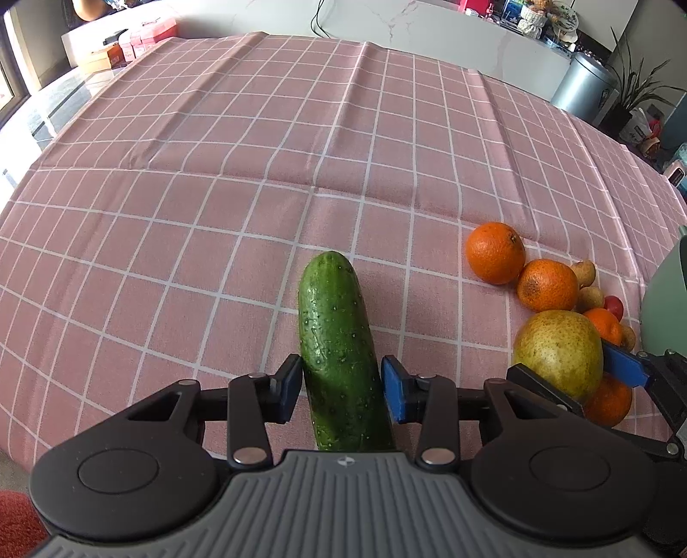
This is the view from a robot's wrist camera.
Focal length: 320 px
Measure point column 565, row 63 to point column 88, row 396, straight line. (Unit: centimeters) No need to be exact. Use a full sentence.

The estimated distance from point column 88, row 396 to point column 565, row 63 is 197 centimeters.

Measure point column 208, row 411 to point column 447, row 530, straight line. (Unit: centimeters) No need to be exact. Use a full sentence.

The estimated distance from point column 447, row 530 to point column 208, row 411 is 8 centimeters.

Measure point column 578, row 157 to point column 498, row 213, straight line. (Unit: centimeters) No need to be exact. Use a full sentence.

The estimated distance from point column 498, row 213 to point column 578, row 157 is 23 centimeters.

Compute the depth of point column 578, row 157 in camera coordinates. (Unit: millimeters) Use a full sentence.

In camera coordinates, point column 578, row 157 has a depth of 321 millimeters.

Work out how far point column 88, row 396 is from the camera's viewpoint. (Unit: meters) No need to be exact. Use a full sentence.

The distance from the camera to point column 88, row 396 is 0.15 meters.

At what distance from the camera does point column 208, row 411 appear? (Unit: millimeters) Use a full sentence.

Relative to the camera, point column 208, row 411 sits at a depth of 89 millimeters.

